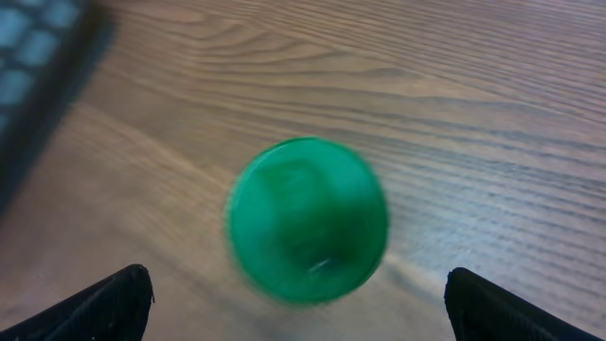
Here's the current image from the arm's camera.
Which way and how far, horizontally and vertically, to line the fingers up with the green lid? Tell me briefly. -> Approximately 0.3 cm to the right and 0.7 cm up.
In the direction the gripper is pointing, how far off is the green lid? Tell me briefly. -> I'd say 3.0 cm.
